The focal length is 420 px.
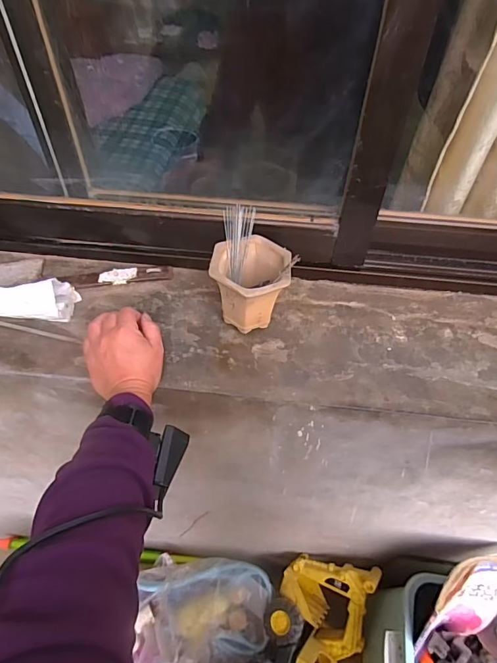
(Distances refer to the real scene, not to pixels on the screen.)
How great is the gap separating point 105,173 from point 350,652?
1.757 meters

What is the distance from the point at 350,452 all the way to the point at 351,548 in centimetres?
43.7

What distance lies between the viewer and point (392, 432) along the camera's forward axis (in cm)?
49.8

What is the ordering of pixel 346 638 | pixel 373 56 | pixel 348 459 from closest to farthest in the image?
1. pixel 373 56
2. pixel 348 459
3. pixel 346 638

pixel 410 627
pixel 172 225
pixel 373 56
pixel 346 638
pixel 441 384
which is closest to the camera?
pixel 373 56

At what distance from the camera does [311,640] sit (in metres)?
0.899

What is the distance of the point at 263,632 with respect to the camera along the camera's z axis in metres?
0.909

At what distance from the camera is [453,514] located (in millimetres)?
673

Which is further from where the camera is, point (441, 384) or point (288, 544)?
point (288, 544)

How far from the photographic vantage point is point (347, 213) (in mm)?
522

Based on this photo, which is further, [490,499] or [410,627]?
[410,627]

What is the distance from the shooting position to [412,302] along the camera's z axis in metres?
0.581

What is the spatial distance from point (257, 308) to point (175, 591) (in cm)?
76.8

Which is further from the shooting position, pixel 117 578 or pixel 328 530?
pixel 328 530

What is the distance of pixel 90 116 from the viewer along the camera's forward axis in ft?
8.265

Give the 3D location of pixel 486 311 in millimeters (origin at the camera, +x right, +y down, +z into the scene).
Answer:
(327, -28, 573)

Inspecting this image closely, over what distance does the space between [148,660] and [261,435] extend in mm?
673

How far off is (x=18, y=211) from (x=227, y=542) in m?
0.806

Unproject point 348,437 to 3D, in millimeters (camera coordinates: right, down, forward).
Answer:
(125, 131, 519)

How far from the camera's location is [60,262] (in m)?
0.612

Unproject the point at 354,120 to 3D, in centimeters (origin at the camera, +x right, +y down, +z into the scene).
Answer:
(11.2, -22.4, 44.3)

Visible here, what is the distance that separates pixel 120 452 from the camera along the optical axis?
0.358 metres

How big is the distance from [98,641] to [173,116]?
7.530 ft
